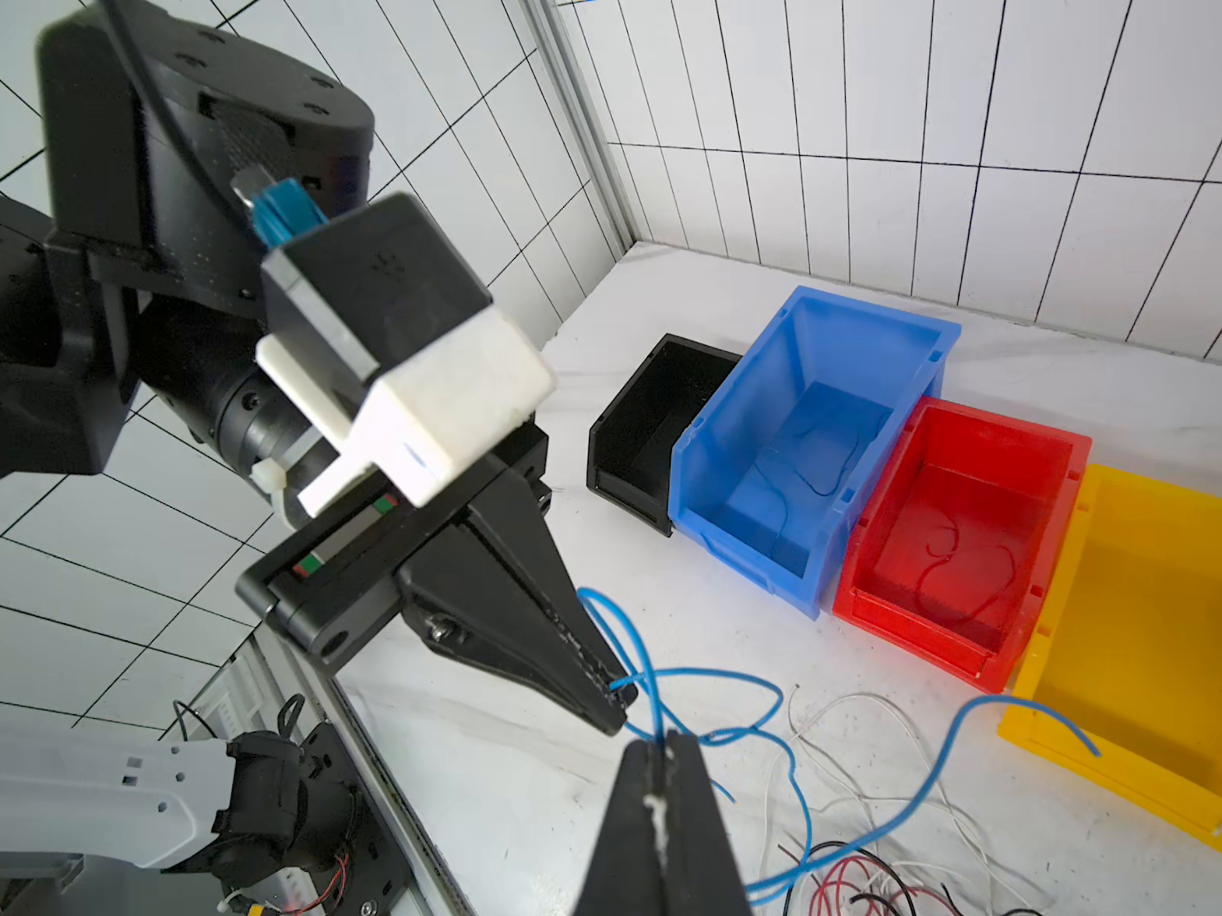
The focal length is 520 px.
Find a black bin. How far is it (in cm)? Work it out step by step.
Location: (636, 406)
Edges: (620, 506), (686, 339)
Size in the image = √((686 - 620)² + (506 - 339)²) = 180 px
Real size ≈ 18.5 cm
Distance = focal length × real size / size in the image = 520 × 18.5 / 180 = 53.4 cm
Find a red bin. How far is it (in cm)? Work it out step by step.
Location: (1002, 422)
Edges: (919, 655), (998, 415)
Size in the image = √((998 - 919)² + (655 - 415)²) = 253 px
Real size ≈ 18.2 cm
Distance = focal length × real size / size in the image = 520 × 18.2 / 253 = 37.4 cm
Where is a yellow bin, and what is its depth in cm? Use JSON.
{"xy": [1193, 502], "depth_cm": 33.0}
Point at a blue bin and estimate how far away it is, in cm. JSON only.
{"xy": [874, 313], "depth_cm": 45.8}
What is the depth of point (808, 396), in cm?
57.1
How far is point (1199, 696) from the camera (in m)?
0.341
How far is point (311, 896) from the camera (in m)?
0.463
